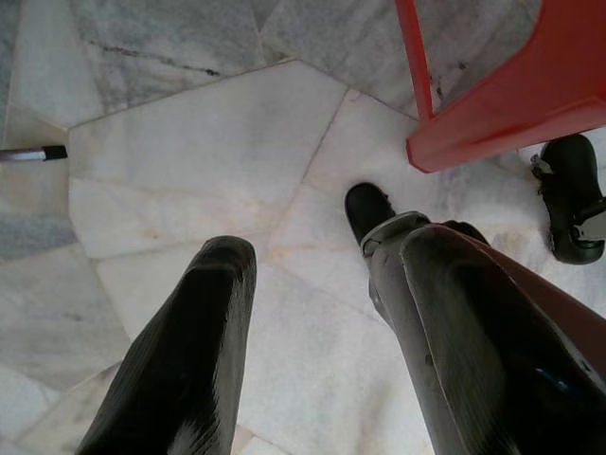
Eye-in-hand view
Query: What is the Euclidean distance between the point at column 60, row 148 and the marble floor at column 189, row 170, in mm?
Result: 233
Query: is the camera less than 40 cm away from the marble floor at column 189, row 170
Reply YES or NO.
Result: NO
